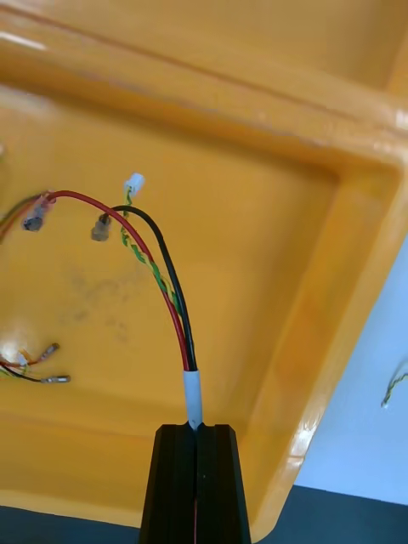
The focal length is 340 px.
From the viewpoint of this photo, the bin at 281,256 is 25.9 cm away.
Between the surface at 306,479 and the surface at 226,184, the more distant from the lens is the surface at 306,479.
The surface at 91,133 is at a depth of 22.7 cm.
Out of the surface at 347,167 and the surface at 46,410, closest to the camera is the surface at 347,167.
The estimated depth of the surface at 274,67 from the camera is 16.2 cm.
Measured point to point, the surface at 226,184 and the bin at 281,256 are 7.0 cm apart.
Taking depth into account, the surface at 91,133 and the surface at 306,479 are 36.7 cm apart.
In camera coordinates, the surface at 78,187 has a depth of 23.7 cm.
